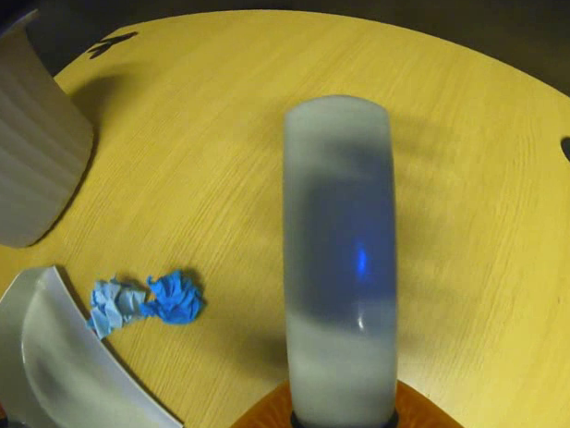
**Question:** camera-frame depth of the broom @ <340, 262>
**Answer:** 3.3 inches

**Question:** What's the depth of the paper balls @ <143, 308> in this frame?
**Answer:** 7.3 inches

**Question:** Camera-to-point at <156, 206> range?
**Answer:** 9.3 inches

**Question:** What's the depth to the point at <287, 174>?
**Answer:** 3.8 inches

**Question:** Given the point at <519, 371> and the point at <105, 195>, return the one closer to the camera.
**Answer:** The point at <519, 371>

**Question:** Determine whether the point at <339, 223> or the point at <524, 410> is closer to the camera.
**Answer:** The point at <339, 223>

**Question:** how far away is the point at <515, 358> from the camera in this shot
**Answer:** 5.7 inches

